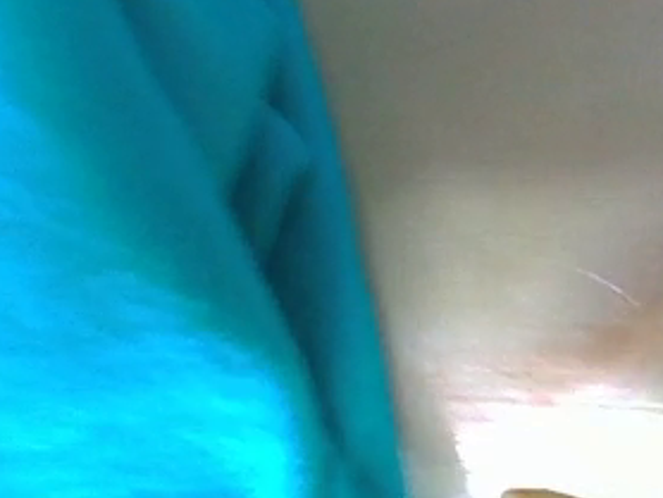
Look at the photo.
In this image, is the point at <320, 270> over 8 centimetres away from the camera? Answer yes or no. Answer: yes
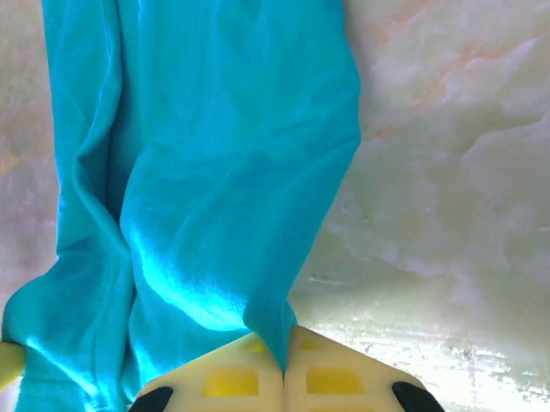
In this image, is the point at <415, 356> over 9 centimetres away from the camera? Answer yes or no. Answer: yes
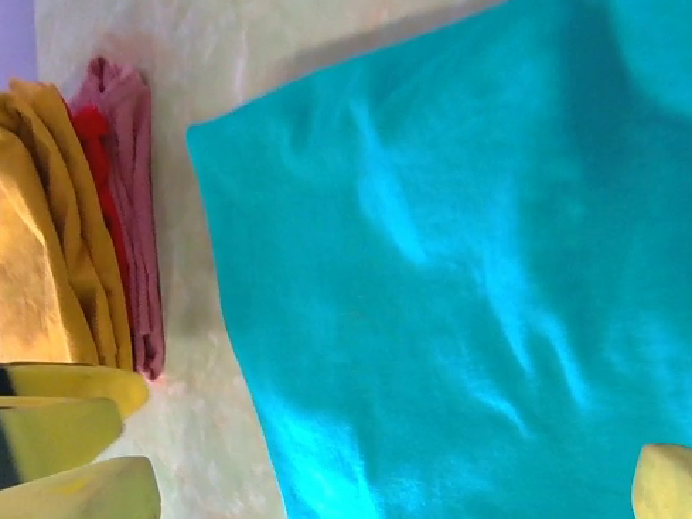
In this image, is the point at <239, 454> over 56 centimetres away from the camera? Answer yes or no. Answer: no
